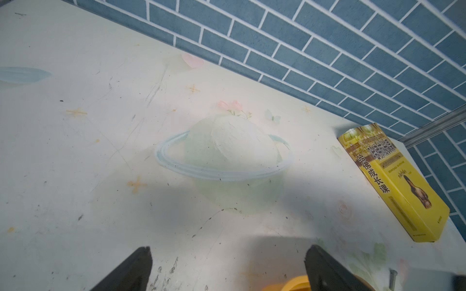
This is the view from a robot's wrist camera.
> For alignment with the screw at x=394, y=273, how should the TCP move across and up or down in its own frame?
right by 31.4 cm and down by 23.4 cm
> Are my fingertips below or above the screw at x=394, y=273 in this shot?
above
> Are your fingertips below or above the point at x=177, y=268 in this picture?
above
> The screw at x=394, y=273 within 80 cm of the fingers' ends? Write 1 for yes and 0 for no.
1
